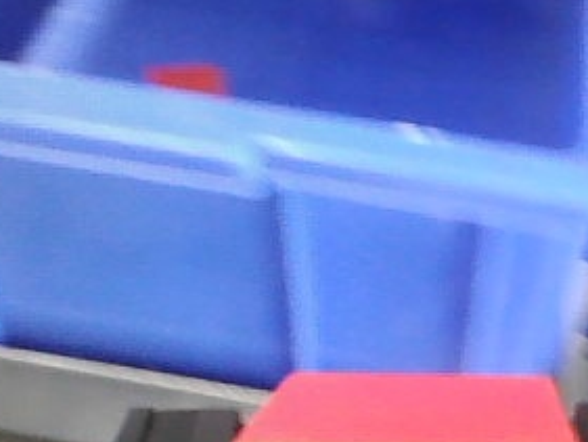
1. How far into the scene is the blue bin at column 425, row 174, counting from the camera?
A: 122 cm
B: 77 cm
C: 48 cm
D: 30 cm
D
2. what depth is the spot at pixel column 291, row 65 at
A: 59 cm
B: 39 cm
A
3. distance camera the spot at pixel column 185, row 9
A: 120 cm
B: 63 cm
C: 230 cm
B
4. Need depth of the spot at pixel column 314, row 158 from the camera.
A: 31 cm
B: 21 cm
A
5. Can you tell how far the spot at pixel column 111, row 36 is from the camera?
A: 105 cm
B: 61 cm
B
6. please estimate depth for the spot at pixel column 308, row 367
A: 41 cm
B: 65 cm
A
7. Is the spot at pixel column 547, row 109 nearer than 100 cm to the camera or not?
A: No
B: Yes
B
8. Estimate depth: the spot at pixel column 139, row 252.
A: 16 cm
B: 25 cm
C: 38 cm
C
